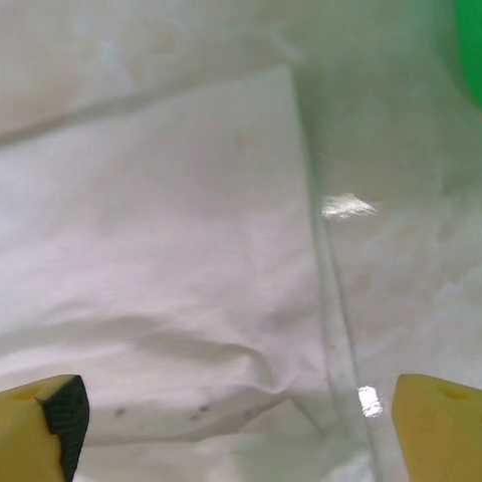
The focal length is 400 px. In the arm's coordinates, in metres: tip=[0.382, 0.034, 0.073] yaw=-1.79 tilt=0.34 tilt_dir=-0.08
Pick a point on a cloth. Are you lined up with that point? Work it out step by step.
Cloth: pixel (123, 245)
Spot straight below the gripper: (247, 317)
Error right in the image: about -0.048 m
Error up in the image: about 0.028 m
Image right, in the arm's axes = (cos(yaw), sin(yaw)) = (cos(-1.79), sin(-1.79)) = (-0.217, -0.976)
Image up, in the arm's axes = (-sin(yaw), cos(yaw)) = (0.976, -0.217)
Move = error right * image right + error up * image up = -0.048 * (-0.217, -0.976) + 0.028 * (0.976, -0.217) = (0.038, 0.041) m
Target = tip + move = (0.382, 0.034) + (0.038, 0.041) = (0.420, 0.075) m
Length of the move = sqrt(0.038^2 + 0.041^2) = 0.056 m
Lined up (within 0.02 m)? 0.056 >= 0.02, so no
